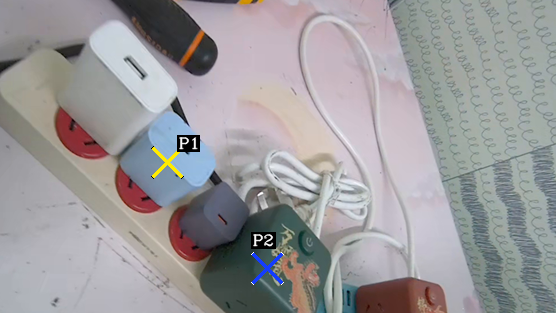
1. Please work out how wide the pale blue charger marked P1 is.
Around 4.1 centimetres, I'd say.
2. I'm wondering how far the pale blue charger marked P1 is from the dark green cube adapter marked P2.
The distance is about 7.9 centimetres.
